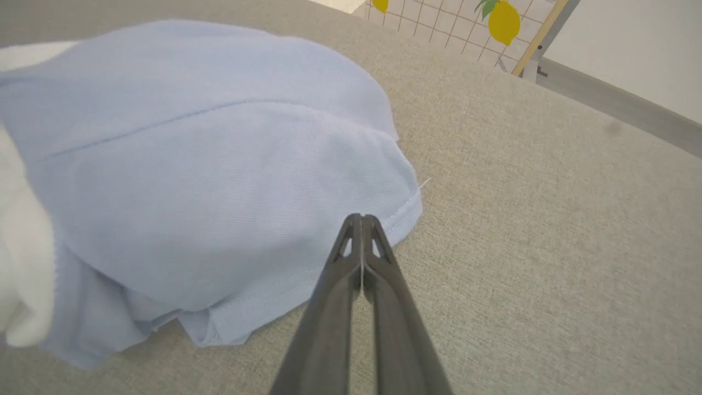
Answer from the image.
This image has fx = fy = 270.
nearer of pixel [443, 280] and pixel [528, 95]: pixel [443, 280]
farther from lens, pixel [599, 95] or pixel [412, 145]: pixel [599, 95]
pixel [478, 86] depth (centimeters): 27.0
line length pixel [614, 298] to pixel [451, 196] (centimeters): 12.4
